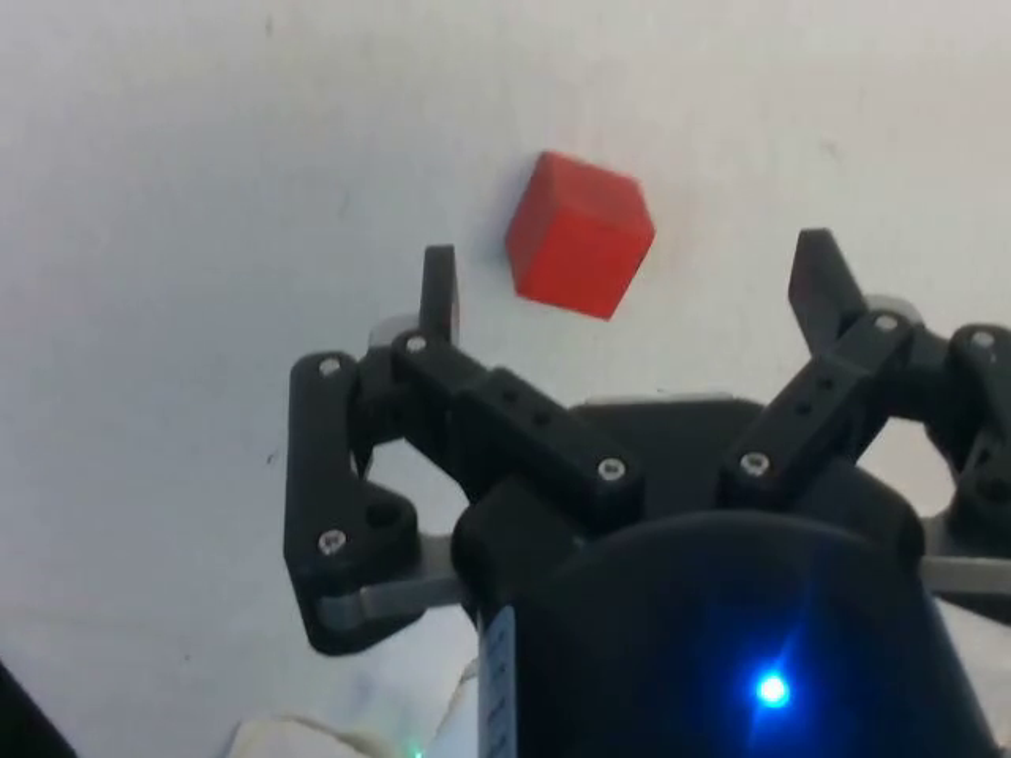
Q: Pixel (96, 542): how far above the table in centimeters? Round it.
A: 0 cm
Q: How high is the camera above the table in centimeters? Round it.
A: 40 cm
